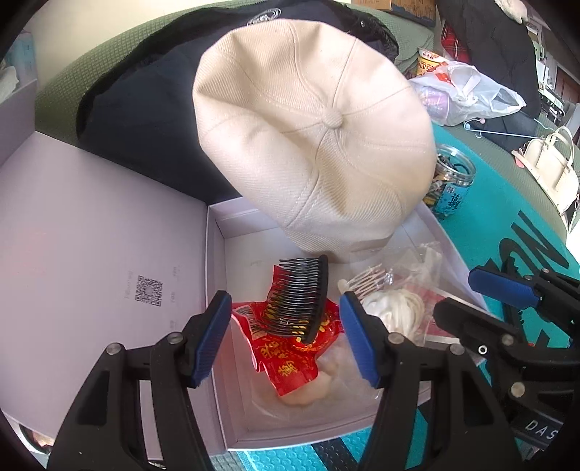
| the cream hat at (312, 134) z distance from camera | 6.8 in. |
| camera range to the spot at pixel (215, 190) | 8.4 in. |
| lens-to-spot at pixel (262, 105) distance | 6.3 in. |
| camera-to-spot at pixel (320, 351) distance | 6.1 in. |
| the white cardboard box at (232, 399) camera distance | 5.3 in. |
| more remote of the spot at pixel (374, 285) and the spot at pixel (158, 342) | The spot at pixel (374, 285). |
| the spot at pixel (397, 325) distance to camera | 5.0 in. |
